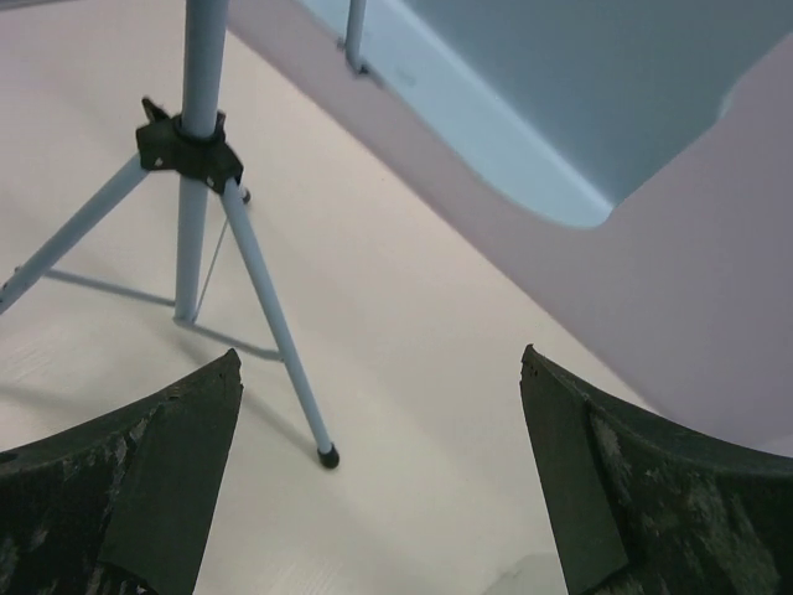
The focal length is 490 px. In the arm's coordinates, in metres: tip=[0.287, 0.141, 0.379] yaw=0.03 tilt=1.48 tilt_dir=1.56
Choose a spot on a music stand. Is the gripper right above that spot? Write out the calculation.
Music stand: pixel (186, 143)
Where the gripper would land: (240, 538)
Error right in the image ≈ -0.092 m
Error up in the image ≈ 0.171 m
Image right, in the arm's axes = (cos(yaw), sin(yaw)) = (cos(0.03), sin(0.03)) = (1.000, 0.030)
Image up, in the arm's axes = (-sin(yaw), cos(yaw)) = (-0.030, 1.000)
Move = error right × image right + error up × image up = -0.092 × (1.000, 0.030) + 0.171 × (-0.030, 1.000) = (-0.097, 0.168) m
Target = tip + move = (0.287, 0.141) + (-0.097, 0.168) = (0.190, 0.309) m
Distance to move = √((-0.097)² + 0.168²) = 0.194 m
Lined up (within 0.02 m)? 0.194 ≥ 0.02, so no
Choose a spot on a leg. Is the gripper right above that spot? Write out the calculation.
Leg: pixel (232, 197)
Where the gripper would land: (240, 538)
Error right in the image ≈ -0.061 m
Error up in the image ≈ 0.160 m
Image right, in the arm's axes = (cos(yaw), sin(yaw)) = (cos(0.03), sin(0.03)) = (1.000, 0.030)
Image up, in the arm's axes = (-sin(yaw), cos(yaw)) = (-0.030, 1.000)
Move = error right × image right + error up × image up = -0.061 × (1.000, 0.030) + 0.160 × (-0.030, 1.000) = (-0.066, 0.158) m
Target = tip + move = (0.287, 0.141) + (-0.066, 0.158) = (0.221, 0.299) m
Distance to move = √((-0.066)² + 0.158²) = 0.171 m
Lined up (within 0.02 m)? 0.171 ≥ 0.02, so no
